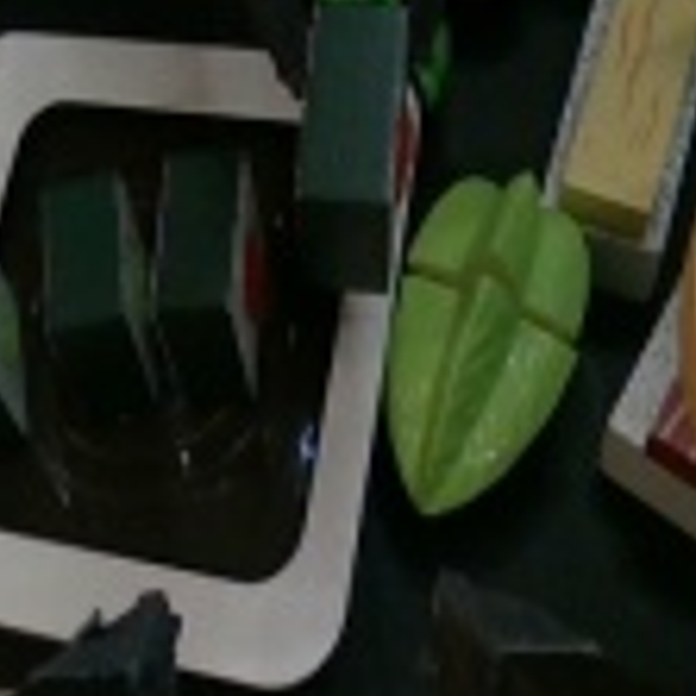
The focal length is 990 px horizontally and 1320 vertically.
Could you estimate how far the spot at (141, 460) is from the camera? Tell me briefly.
Somewhere near 10.6 in.
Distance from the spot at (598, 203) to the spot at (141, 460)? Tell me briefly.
Approximately 5.4 in.
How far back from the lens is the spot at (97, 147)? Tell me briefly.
12.5 in or so.
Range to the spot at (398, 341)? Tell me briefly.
Its depth is about 10.9 in.
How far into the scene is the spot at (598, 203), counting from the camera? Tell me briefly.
11.2 in.
